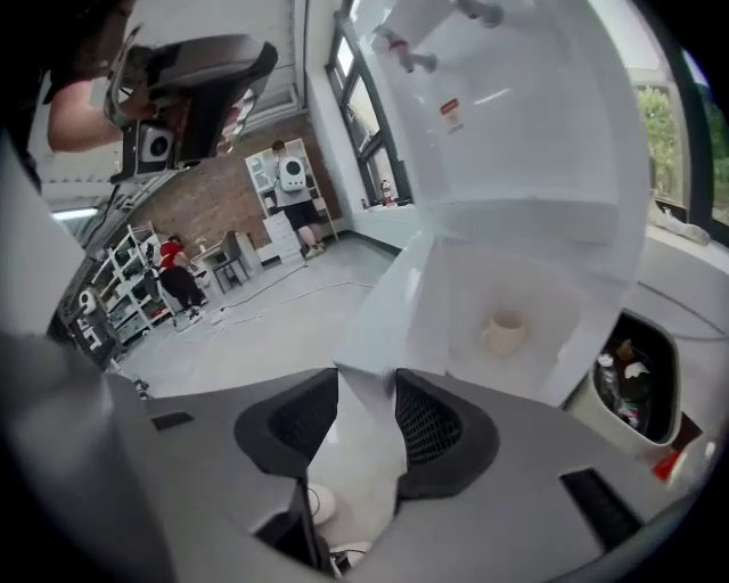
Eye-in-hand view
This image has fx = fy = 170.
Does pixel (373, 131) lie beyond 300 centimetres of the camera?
no
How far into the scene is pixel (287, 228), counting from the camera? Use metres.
about 2.45 metres
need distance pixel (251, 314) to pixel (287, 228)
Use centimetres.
about 165 centimetres
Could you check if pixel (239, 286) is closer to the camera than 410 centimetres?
yes
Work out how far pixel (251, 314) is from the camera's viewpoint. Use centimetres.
about 129 centimetres
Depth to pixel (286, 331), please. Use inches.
about 36 inches
